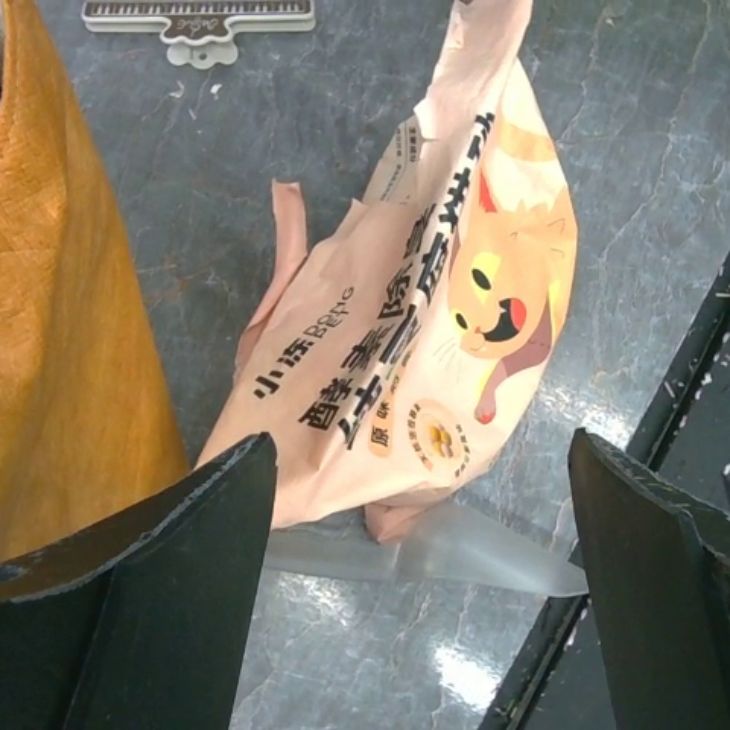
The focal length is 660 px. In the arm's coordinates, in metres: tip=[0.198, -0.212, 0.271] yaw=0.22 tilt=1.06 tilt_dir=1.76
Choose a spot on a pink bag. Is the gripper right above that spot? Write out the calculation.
Pink bag: pixel (399, 338)
Where the gripper would land: (407, 464)
Offset right in the image: about -0.004 m
Offset up in the image: about 0.047 m
Image right, in the arm's axes = (cos(yaw), sin(yaw)) = (cos(0.22), sin(0.22)) = (0.976, 0.218)
Image up, in the arm's axes = (-sin(yaw), cos(yaw)) = (-0.218, 0.976)
Move = offset right * image right + offset up * image up = -0.004 * (0.976, 0.218) + 0.047 * (-0.218, 0.976) = (-0.014, 0.045) m
Goal = tip + move = (0.198, -0.212) + (-0.014, 0.045) = (0.184, -0.167) m
Length of the move = sqrt((-0.014)^2 + 0.045^2) = 0.047 m
Lined up (within 0.02 m)? 0.047 >= 0.02, so no
